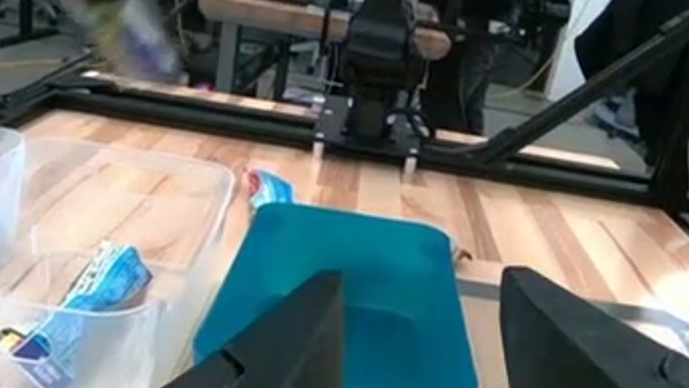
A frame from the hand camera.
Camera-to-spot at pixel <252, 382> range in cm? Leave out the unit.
6.7

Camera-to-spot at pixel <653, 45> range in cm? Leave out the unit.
71.6

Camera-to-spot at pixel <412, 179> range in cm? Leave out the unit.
72.8

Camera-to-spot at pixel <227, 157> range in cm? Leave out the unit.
70.4

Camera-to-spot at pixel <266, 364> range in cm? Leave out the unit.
7.2

